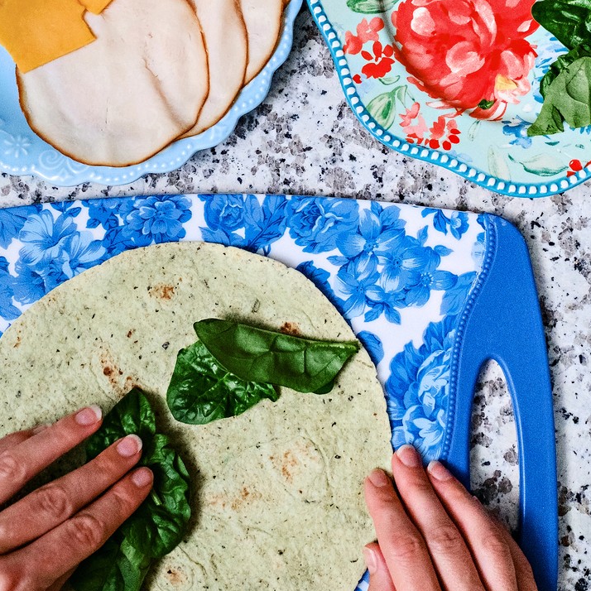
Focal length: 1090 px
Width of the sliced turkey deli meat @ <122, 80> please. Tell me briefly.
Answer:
0.10 m, roughly.
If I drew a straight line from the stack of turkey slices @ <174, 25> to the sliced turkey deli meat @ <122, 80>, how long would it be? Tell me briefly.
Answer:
approx 0.04 m
